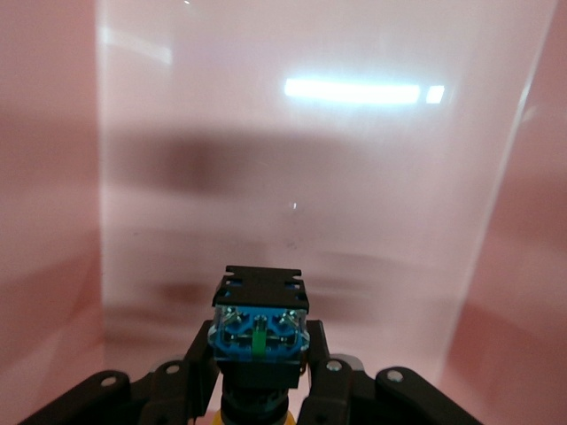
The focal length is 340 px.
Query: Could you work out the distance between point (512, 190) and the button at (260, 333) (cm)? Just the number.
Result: 14.6
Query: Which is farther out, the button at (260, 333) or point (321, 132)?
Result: point (321, 132)
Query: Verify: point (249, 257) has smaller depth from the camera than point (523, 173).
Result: No.
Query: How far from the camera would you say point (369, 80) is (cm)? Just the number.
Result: 17.9
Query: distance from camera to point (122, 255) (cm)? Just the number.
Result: 21.5
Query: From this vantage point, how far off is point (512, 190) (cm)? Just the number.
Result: 17.3
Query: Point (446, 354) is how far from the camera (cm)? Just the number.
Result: 20.9
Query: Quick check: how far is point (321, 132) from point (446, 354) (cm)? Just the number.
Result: 15.5
